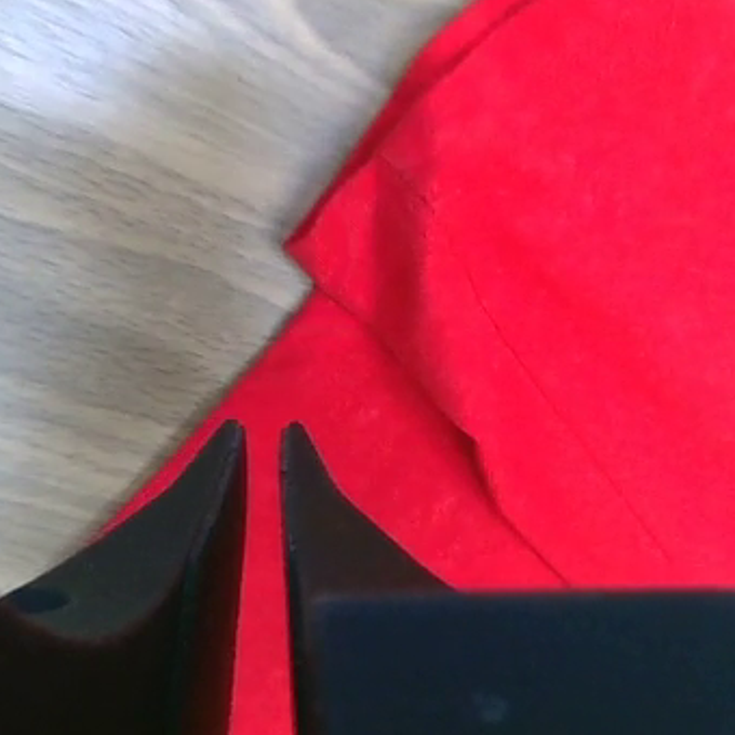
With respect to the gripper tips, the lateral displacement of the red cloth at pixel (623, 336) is 8.0 centimeters to the right.
